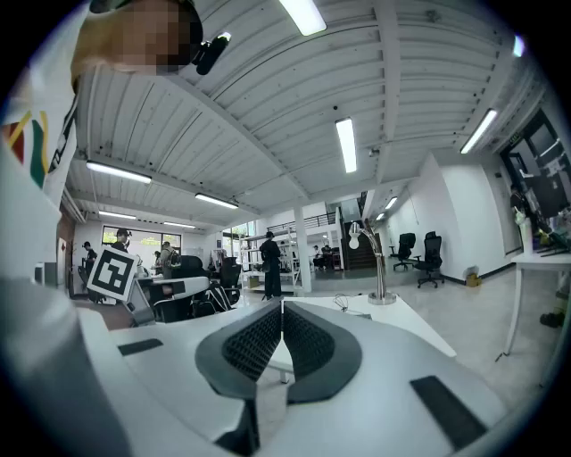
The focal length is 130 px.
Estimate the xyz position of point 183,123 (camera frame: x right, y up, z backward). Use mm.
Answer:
(-1437, 1621, -1365)

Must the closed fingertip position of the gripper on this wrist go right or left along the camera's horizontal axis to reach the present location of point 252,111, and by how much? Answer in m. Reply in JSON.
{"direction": "left", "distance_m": 0.395}

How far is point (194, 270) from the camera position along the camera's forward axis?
4.548 feet

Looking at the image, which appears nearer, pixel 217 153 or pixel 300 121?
pixel 300 121

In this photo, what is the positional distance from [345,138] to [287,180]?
5.345 ft

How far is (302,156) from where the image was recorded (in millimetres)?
2474

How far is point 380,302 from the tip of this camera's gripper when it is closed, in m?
0.71

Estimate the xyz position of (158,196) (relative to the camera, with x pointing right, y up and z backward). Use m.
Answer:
(-3.418, 1.060, -2.887)

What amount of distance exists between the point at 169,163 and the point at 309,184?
3320 millimetres

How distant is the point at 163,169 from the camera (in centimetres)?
210.0

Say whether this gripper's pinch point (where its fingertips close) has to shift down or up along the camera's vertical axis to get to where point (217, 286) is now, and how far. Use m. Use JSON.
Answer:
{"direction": "down", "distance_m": 0.467}

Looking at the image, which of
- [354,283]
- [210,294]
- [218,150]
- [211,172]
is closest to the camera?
[210,294]

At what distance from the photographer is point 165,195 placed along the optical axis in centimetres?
294.7

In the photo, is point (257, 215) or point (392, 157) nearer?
point (392, 157)

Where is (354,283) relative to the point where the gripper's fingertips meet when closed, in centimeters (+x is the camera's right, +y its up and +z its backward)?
(200.9, -128.4, -327.2)

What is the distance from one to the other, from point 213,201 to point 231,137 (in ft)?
5.39

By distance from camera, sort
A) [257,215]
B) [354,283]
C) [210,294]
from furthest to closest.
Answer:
[257,215]
[354,283]
[210,294]

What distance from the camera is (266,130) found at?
181.7 centimetres

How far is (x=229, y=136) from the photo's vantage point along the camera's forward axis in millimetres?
1801

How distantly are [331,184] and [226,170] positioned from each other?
278.8cm

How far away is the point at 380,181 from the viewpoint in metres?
3.04

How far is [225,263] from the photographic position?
219.0cm

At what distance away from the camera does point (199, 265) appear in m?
1.48

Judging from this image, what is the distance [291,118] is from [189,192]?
105.34 inches

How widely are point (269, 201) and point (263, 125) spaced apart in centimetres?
274.8

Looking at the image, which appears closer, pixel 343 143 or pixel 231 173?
pixel 343 143

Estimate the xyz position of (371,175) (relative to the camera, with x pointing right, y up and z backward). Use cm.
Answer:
(244.0, 163.6, -313.7)
